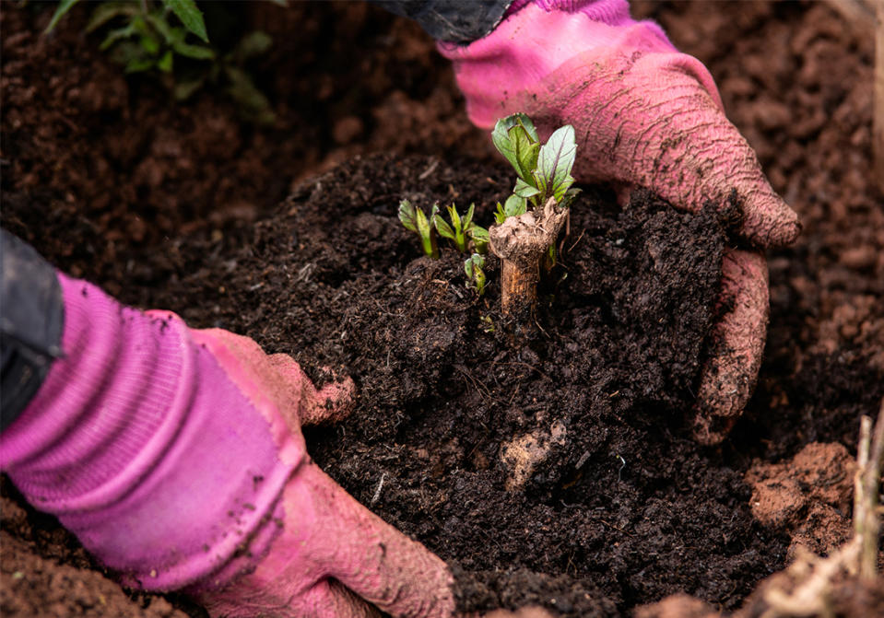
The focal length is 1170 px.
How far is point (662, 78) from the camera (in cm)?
46.9
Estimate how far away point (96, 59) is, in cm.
56.6
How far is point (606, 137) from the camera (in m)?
0.48
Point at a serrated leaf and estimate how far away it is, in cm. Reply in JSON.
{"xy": [557, 161], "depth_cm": 44.3}
